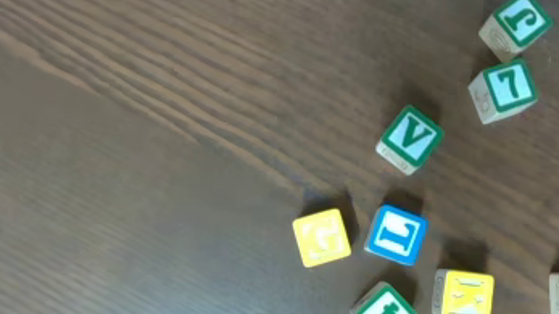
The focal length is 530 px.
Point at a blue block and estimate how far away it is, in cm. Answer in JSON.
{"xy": [393, 234], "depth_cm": 32.3}
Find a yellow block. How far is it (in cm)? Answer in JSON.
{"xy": [322, 237], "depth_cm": 32.2}
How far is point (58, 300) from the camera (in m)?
0.34
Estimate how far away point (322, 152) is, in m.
0.36
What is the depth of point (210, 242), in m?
0.35
